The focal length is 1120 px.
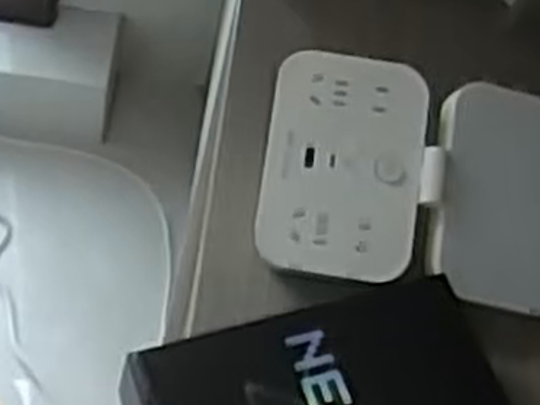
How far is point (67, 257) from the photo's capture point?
143.8 centimetres

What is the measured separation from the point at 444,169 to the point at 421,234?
0.131ft

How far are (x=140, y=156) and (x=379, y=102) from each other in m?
1.010

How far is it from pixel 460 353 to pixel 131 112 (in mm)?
1056

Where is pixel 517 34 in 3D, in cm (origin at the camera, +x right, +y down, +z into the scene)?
(17.2, -11.7, 77.9)

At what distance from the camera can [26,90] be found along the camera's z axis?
4.662ft

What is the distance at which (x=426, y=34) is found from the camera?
0.792m

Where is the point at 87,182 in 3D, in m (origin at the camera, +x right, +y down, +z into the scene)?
(-0.240, -0.027, 1.468)

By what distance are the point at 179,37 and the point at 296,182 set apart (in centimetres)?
88.0

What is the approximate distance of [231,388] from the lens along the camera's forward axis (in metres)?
0.575

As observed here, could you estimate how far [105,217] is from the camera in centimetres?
145.0

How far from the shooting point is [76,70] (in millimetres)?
1425

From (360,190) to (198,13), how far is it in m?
0.860

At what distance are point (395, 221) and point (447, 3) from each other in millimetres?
210

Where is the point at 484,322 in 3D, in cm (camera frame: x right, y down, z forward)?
(12.2, 6.8, 65.6)

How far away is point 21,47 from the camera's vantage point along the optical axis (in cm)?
142.4

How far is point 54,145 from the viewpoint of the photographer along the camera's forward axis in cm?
148.6

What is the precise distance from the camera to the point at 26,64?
1.398m
